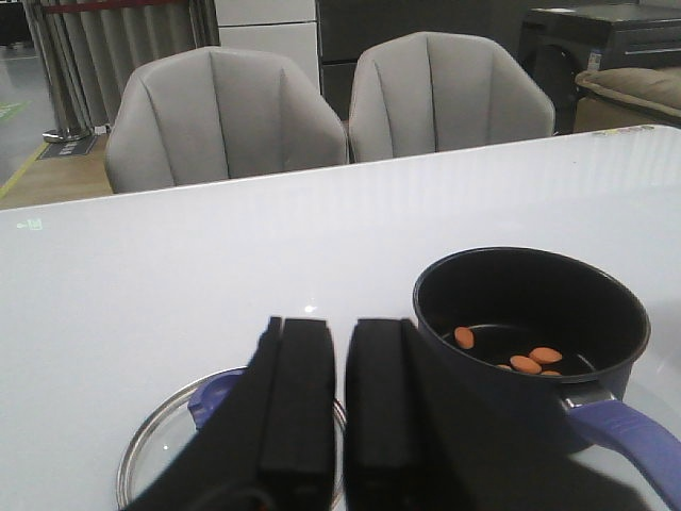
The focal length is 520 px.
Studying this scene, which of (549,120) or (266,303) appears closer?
(266,303)

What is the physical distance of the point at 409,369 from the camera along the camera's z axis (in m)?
0.096

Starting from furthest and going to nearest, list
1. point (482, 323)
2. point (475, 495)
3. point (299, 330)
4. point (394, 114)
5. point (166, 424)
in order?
point (394, 114)
point (482, 323)
point (166, 424)
point (299, 330)
point (475, 495)

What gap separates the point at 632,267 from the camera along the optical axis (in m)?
0.604

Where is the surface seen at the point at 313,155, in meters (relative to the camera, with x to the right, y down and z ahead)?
(-0.062, -0.167, 1.146)

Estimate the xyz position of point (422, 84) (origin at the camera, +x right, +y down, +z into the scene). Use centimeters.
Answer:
(19.6, -35.3, 125.5)

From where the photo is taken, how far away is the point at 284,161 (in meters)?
1.179

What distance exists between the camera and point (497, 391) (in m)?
0.348

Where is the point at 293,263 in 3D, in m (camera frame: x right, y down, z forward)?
(-0.060, 0.039, 0.648)

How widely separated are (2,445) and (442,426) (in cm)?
46.7

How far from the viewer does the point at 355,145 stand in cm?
113.9

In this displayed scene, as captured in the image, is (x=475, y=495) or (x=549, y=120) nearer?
(x=475, y=495)

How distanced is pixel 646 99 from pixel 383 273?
1.426 meters

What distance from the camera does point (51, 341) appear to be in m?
0.534

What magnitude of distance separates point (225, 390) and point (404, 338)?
313mm

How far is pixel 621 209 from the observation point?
0.741 m

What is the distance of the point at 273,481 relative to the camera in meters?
0.070

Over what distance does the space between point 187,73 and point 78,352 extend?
76.2 cm

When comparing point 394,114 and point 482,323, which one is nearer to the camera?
point 482,323

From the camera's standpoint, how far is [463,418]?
76 mm

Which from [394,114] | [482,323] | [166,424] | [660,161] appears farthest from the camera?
[394,114]

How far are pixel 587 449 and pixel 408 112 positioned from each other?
0.969 m

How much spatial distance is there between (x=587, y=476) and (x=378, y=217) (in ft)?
2.260
